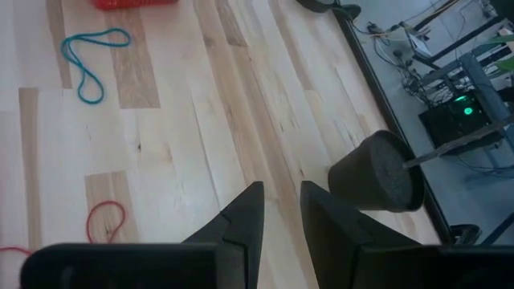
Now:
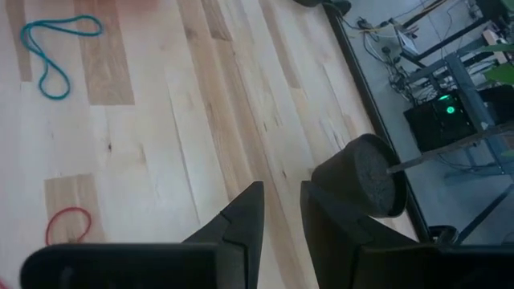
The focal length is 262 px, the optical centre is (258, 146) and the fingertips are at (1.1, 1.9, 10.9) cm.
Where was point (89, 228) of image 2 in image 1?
[124, 220]
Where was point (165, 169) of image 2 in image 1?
[190, 167]
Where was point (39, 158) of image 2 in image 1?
[79, 156]
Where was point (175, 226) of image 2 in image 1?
[199, 221]
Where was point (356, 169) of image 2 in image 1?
[373, 166]
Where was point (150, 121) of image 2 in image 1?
[175, 123]
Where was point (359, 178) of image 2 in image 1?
[376, 174]
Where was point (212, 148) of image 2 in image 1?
[232, 148]
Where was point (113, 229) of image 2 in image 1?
[144, 221]
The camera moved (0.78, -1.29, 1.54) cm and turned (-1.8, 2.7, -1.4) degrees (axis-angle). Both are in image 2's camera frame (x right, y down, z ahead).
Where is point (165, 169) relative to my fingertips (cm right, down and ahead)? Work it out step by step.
Match in image 1: (190, 167)
Lens distortion: small
Without the rotation = (190, 167) rotated by (1.8, -2.7, 1.4) degrees = (176, 157)
Shift in y = 157 − 169 = -12 px
Pixels from centre = 157 − 146 = 11 px
Depth = (focal length × move down − pixels from centre × move ahead) ÷ shift = (262 × (-1.29) − 11 × 1.54) ÷ (-12) = (-337.98 − 16.94) ÷ (-12) = -354.92 ÷ (-12) = 29.6 cm
Right of the camera = (x − centre x) × depth ÷ focal length = (165 − 258) × 29.6 ÷ 262 = -10.5 cm
Down from the camera = (y − centre y) × depth ÷ focal length = (169 − 146) × 29.6 ÷ 262 = 2.6 cm
From the fingertips = (right, down, depth) − fingertips = (-10.5, 2.6, 29.6) − (1.1, 1.9, 10.9) = (-11.6, 0.7, 18.7) cm
Between the fingers? no
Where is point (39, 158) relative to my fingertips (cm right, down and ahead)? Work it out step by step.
Match in image 1: (79, 156)
Lens distortion: small
Without the rotation = (79, 156) rotated by (1.8, -2.7, 1.4) degrees = (60, 143)
Shift in x = 60 − 39 = 21 px
Pixels from centre = 60 − 258 = -198 px
Depth = (focal length × move right − pixels from centre × move ahead) ÷ shift = (262 × 0.78 − (-198) × 1.54) ÷ 21 = (204.36 − (-304.92)) ÷ 21 = 509.28 ÷ 21 = 24.3 cm
Right of the camera ≈ -20.6 cm
Down from the camera ≈ 1.1 cm
From the fingertips = (right, down, depth) − fingertips = (-20.6, 1.1, 24.3) − (1.1, 1.9, 10.9) = (-21.7, -0.8, 13.4) cm
Between the fingers? no
